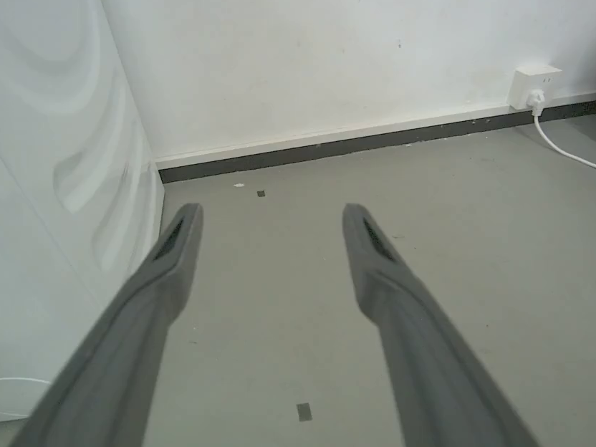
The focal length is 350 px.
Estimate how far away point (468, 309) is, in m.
0.535
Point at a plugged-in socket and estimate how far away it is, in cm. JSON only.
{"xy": [536, 77], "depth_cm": 78.2}
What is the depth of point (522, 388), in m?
0.442
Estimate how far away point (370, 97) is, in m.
0.787
